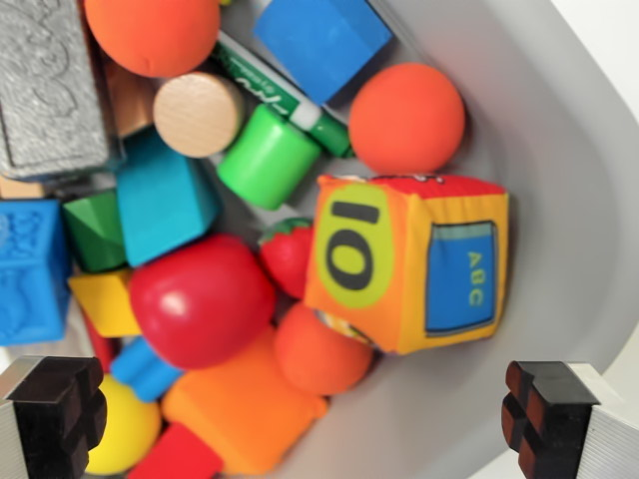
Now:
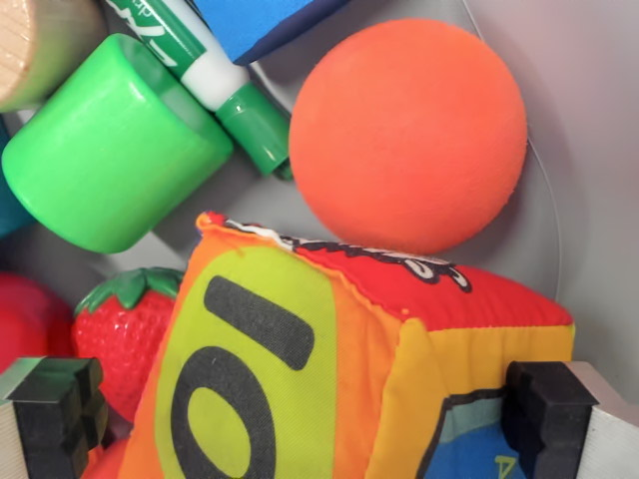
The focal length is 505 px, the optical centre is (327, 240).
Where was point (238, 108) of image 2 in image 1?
[319, 127]
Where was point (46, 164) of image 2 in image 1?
[243, 170]
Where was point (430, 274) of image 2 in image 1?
[424, 179]
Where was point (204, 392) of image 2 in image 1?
[339, 248]
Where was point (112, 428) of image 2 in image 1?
[278, 317]
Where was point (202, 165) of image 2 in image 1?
[310, 157]
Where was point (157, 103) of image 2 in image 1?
[288, 132]
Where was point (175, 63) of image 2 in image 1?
[286, 111]
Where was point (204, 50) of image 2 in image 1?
[299, 102]
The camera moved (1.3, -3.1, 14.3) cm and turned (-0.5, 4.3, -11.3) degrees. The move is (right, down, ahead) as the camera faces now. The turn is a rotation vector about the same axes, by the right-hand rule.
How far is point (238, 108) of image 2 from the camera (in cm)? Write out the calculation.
Match in image 1: (319, 127)
Lens distortion: small
Without the rotation = (319, 127) rotated by (0.5, -4.3, 11.3) degrees = (304, 119)
Parallax in x = 304 - 238 = 66 px
Pixels from centre = 304 - 327 = -23 px
Depth = (focal length · move right - pixels from centre · move ahead) / parallax = (505 · 1.3 - (-23) · 14.3) / 66 = (656.5 - (-328.9)) / 66 = 985.4 / 66 = 14.9 cm
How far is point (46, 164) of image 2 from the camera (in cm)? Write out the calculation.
Match in image 1: (243, 170)
Lens distortion: small
Without the rotation = (243, 170) rotated by (0.5, -4.3, 11.3) degrees = (220, 145)
Parallax in x = 220 - 46 = 174 px
Pixels from centre = 220 - 327 = -107 px
Depth = (focal length · move right - pixels from centre · move ahead) / parallax = (505 · 1.3 - (-107) · 14.3) / 174 = (656.5 - (-1530.1)) / 174 = 2186.6 / 174 = 12.6 cm
